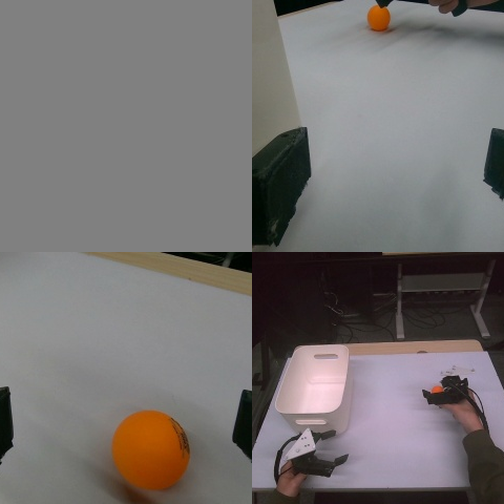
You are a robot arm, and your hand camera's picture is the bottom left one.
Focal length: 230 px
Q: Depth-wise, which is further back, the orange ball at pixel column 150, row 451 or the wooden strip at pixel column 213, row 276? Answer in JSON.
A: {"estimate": "wooden strip"}
